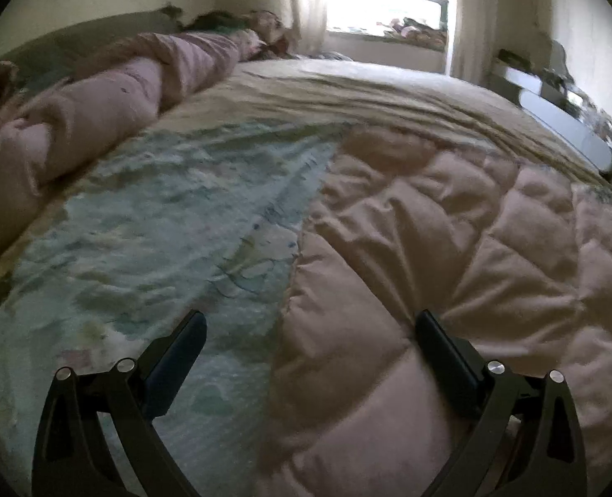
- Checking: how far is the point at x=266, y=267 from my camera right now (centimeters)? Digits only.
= 20.1
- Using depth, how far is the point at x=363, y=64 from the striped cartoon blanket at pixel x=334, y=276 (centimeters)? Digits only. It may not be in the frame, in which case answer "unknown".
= unknown
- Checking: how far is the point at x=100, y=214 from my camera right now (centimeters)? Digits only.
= 27.0
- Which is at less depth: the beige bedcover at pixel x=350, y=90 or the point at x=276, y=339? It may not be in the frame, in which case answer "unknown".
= point at x=276, y=339
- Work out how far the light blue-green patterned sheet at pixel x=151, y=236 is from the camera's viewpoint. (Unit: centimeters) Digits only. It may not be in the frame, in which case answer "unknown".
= 23.6
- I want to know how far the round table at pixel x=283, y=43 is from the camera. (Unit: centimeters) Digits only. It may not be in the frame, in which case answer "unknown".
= unknown
